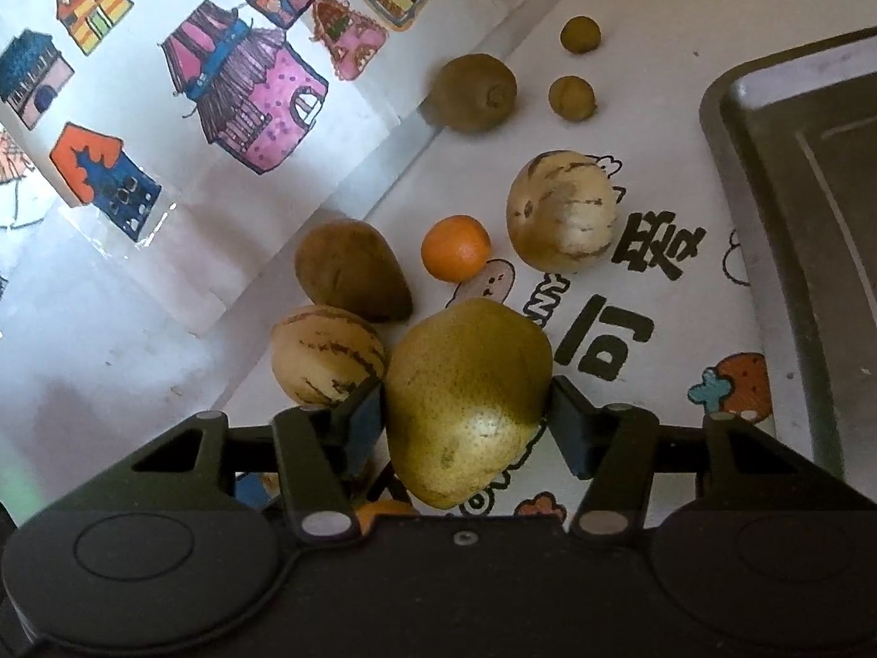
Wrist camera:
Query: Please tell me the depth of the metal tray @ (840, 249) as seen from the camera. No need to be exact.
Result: about 13 centimetres
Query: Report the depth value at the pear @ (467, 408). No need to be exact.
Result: about 12 centimetres
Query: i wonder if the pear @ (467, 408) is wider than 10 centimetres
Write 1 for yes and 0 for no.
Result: 0
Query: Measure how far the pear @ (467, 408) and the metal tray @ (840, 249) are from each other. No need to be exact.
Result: about 14 centimetres
